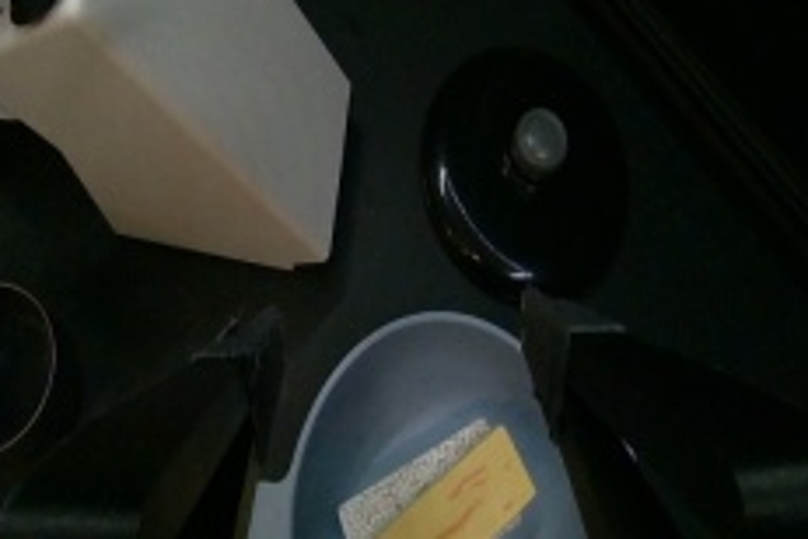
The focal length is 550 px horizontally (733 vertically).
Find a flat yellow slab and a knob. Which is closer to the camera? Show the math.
Flat yellow slab: pixel (456, 533), depth ≈ 21.6 cm
Knob: pixel (529, 155), depth ≈ 27.6 cm
Compare the depths: 21.6 < 27.6
Answer: flat yellow slab
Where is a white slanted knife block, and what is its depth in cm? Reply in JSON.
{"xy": [173, 61], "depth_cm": 18.2}
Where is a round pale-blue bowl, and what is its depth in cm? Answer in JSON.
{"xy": [313, 463], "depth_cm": 22.0}
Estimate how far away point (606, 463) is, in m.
0.117
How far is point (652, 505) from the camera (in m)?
0.112
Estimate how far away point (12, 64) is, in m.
0.173
